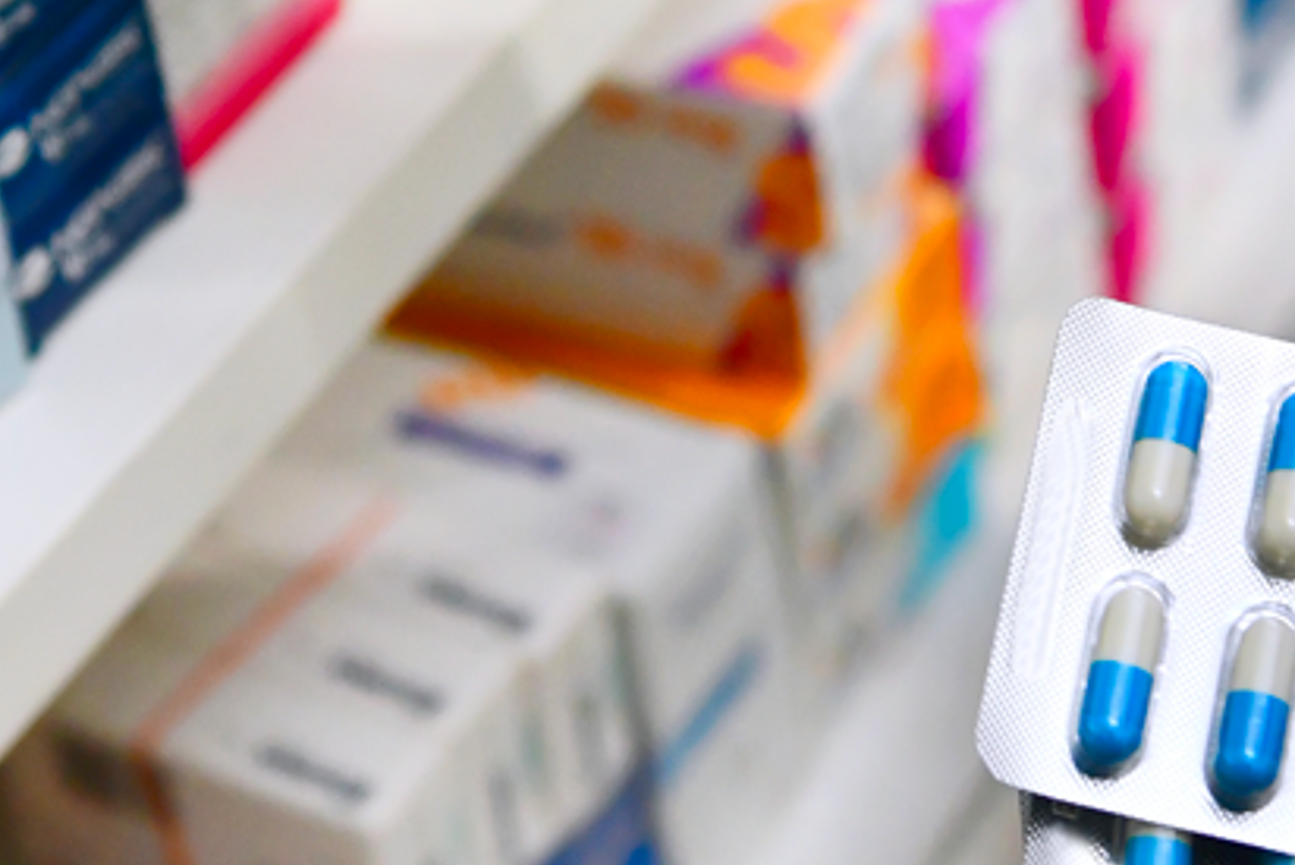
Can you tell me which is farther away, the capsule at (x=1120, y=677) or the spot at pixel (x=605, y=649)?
spot at pixel (x=605, y=649)
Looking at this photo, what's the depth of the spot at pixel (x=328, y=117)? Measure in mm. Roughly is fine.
678
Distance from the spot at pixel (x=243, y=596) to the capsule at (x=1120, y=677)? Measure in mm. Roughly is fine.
269
